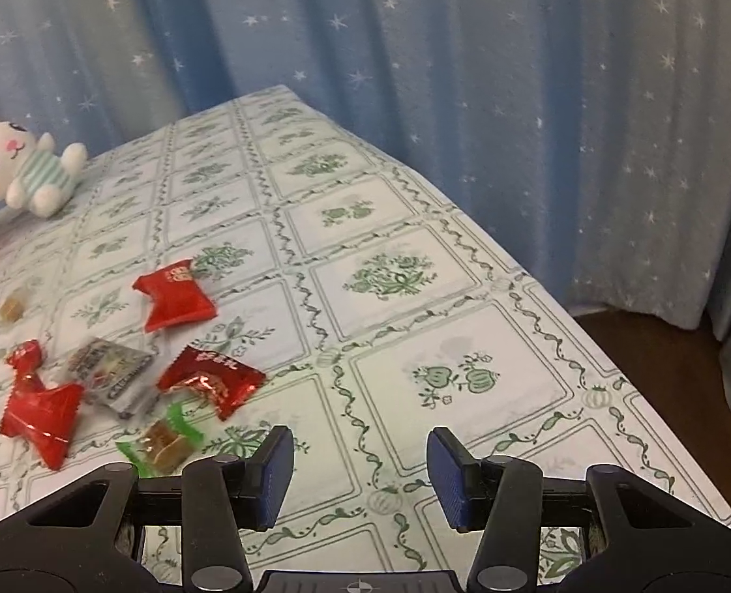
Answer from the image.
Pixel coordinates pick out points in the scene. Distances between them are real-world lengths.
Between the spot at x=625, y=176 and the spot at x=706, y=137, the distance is 21.9 cm.
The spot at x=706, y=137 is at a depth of 80.0 cm.
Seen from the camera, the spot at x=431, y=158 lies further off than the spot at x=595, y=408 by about 67.1 cm.
